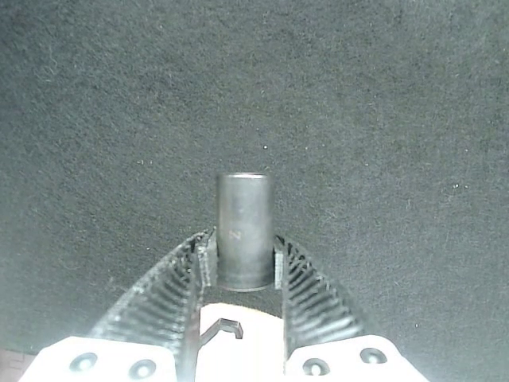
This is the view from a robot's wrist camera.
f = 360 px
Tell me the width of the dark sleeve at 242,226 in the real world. 18 mm.
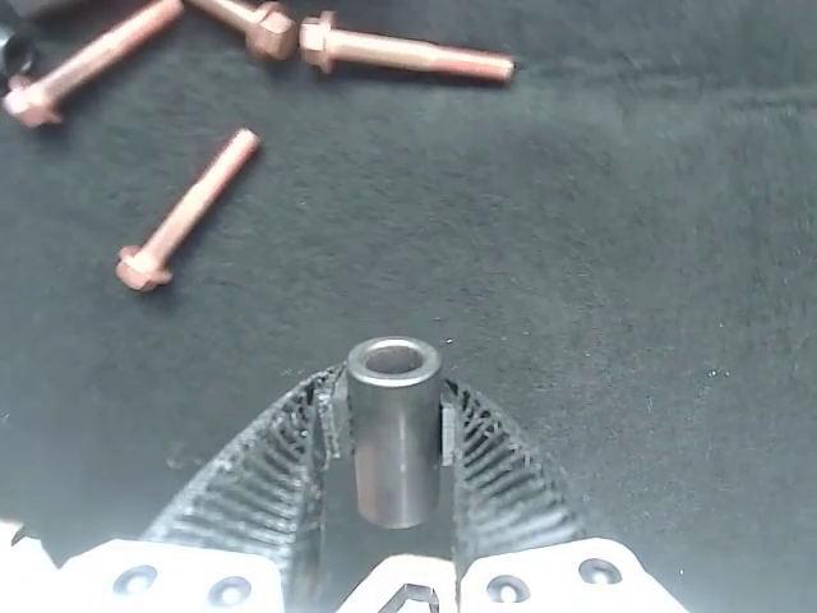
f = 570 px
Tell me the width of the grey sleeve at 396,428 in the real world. 20 mm.
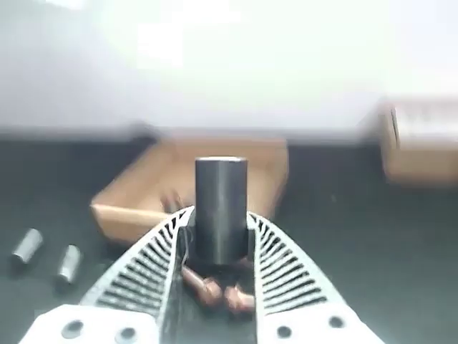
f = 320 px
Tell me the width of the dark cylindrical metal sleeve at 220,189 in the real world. 18 mm.
